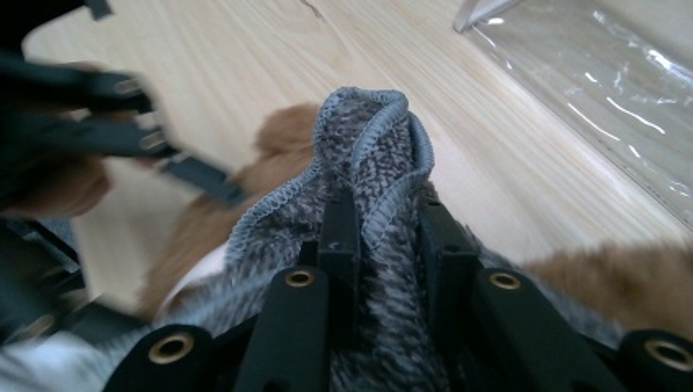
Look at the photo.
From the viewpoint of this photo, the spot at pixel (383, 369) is 0.07 meters away.
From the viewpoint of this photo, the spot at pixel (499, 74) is 0.28 meters away.
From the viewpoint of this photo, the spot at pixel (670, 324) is 0.18 meters away.
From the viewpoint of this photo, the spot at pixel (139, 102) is 0.14 meters away.
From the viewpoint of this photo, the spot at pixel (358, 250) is 0.07 meters away.
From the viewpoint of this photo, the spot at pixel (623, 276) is 0.19 meters away.
